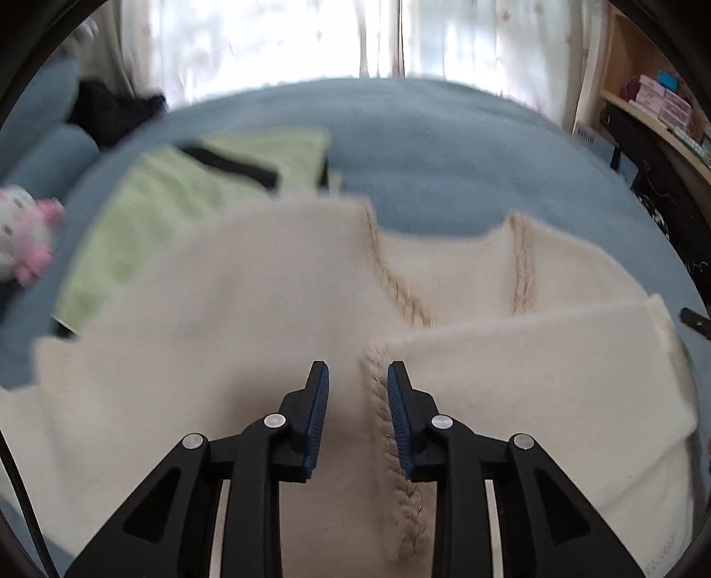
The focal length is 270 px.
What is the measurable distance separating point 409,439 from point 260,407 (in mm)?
88

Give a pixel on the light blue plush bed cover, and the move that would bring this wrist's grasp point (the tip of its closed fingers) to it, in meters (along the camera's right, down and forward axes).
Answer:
[436, 146], offset (0.125, -0.267, 0.221)

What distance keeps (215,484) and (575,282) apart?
30.8 centimetres

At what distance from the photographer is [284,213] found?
0.570 ft

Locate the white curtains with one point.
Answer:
[276, 39]

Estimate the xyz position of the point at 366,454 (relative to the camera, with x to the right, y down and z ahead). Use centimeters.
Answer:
(0.7, 8.2, 13.0)

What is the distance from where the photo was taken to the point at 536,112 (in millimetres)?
632

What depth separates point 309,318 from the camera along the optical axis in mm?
154

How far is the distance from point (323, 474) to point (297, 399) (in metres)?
0.063

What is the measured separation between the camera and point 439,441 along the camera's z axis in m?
0.071

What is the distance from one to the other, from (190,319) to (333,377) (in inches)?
3.60

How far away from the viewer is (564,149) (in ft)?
1.438

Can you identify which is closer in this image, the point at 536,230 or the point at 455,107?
the point at 536,230

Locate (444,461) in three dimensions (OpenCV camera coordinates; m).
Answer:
(0.026, 0.045, 0.064)

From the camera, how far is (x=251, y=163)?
0.238 meters

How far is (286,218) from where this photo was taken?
17.3 cm

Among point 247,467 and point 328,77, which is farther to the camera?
point 328,77

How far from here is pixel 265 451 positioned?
0.065m

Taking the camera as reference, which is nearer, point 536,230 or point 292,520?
point 292,520
